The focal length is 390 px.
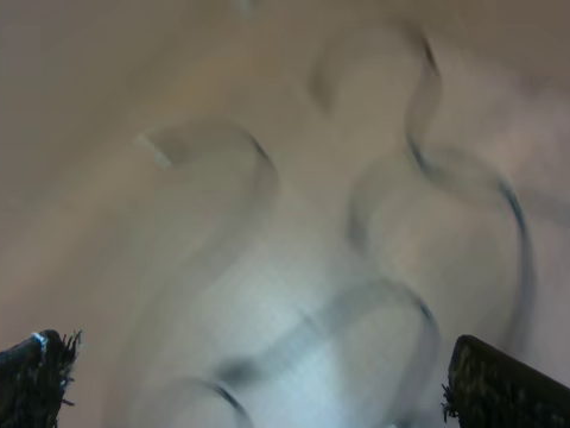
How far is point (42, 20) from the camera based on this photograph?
1.216 ft

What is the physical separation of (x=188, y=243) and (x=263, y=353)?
14.2cm

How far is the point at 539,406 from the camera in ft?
0.220

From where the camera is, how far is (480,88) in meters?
0.410

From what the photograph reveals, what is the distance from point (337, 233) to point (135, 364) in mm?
249

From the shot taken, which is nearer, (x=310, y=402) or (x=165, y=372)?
(x=310, y=402)

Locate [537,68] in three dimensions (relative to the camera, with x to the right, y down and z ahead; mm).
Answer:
(255, -147, 399)

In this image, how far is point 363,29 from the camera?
45.8 cm

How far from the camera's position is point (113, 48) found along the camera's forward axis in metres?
0.448

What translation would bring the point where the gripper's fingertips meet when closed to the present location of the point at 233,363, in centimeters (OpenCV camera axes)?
(-4.6, 11.2, 28.0)

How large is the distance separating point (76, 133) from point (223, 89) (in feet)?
0.644

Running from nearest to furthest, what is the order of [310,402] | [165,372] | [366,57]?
1. [310,402]
2. [165,372]
3. [366,57]

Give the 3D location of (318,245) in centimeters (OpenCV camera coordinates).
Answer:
(3.4, 3.2, 39.3)

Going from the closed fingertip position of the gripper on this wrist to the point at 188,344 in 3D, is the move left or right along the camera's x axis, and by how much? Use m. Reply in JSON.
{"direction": "left", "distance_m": 0.094}

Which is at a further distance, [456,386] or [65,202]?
[65,202]

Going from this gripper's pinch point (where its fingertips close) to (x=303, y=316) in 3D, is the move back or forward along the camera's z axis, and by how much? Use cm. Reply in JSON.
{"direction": "forward", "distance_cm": 28.1}

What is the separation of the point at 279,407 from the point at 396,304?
144 millimetres

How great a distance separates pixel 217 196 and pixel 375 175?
172 millimetres

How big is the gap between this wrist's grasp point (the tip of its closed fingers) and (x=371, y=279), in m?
0.294

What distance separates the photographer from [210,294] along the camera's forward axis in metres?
0.399

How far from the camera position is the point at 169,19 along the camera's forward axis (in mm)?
486

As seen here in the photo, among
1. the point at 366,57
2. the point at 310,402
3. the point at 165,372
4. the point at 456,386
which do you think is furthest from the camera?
the point at 366,57

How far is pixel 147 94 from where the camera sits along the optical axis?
0.492m

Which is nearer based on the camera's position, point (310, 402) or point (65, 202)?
point (310, 402)

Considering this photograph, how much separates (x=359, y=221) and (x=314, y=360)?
0.463 feet

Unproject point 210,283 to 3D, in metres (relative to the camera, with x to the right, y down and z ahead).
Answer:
(-0.079, 0.073, 0.402)

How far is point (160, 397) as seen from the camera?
37.7 cm
